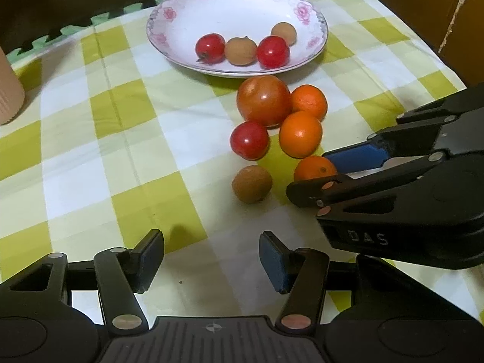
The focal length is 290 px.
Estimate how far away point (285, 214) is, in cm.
19.8
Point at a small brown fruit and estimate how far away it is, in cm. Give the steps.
Location: (240, 51)
Endpoints: (224, 51), (256, 51)
Size in the image = 256 − 224 = 32 px
Real size ≈ 2.9 cm
Depth = focal length × real size ÷ size in the image = 290 × 2.9 ÷ 32 = 26.3 cm
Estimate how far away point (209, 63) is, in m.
0.256
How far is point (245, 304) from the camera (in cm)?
16.8
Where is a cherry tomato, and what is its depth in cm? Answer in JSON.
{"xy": [272, 51], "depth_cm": 23.4}
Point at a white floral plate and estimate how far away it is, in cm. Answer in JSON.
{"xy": [229, 7], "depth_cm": 30.8}
